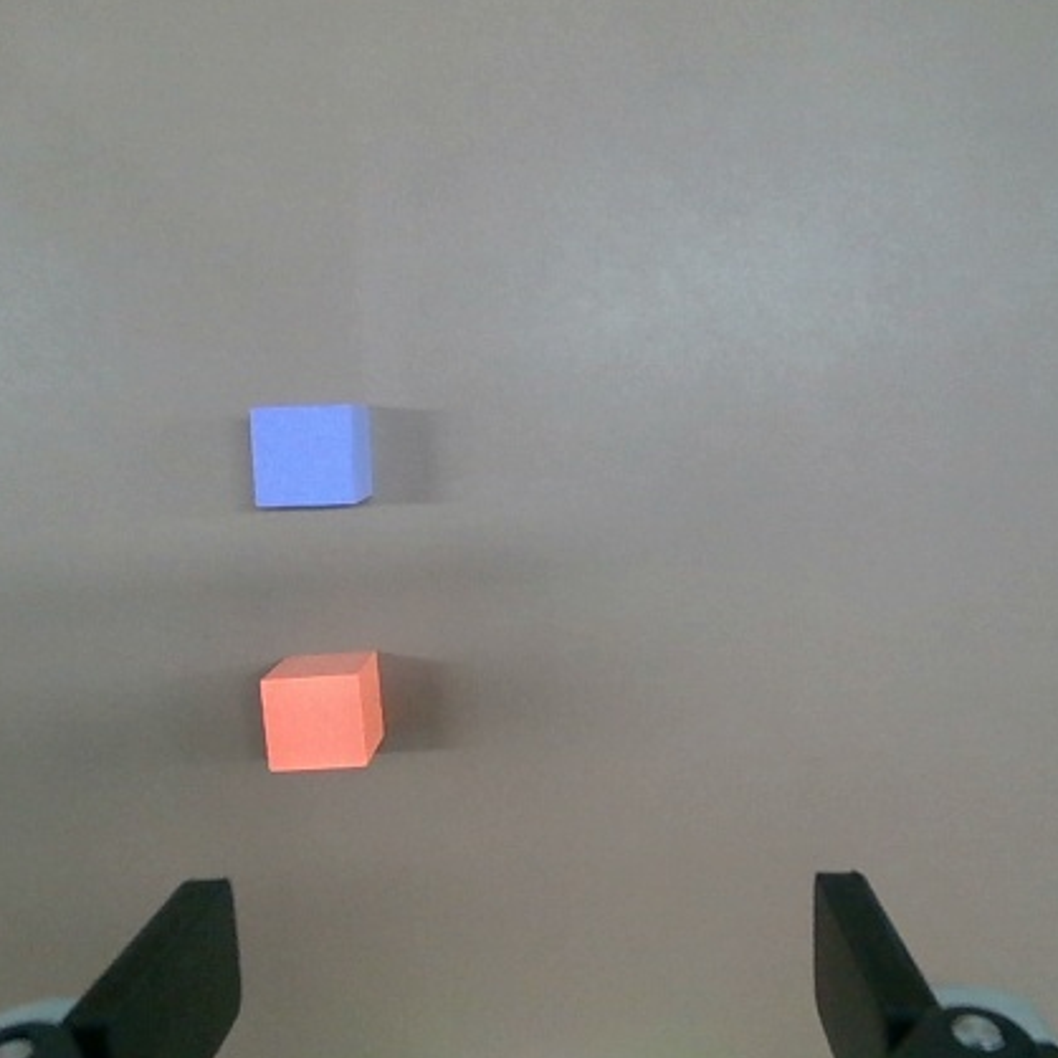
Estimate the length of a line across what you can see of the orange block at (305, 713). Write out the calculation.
True size: about 7.5 cm
Opposite edges: (261, 718), (382, 707)
Size in pixels = sqrt((382 - 261)^2 + (718 - 707)^2) = 121 px
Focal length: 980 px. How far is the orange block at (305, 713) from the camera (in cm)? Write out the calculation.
Depth = focal length * true size / size in pixels = 980 * 7.5 / 121 = 60.7 cm
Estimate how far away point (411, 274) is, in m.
0.633
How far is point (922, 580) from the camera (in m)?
0.667
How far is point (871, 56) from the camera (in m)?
0.618
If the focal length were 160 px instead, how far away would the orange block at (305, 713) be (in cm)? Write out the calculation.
Depth = focal length * true size / size in pixels = 160 * 7.5 / 121 = 9.9 cm
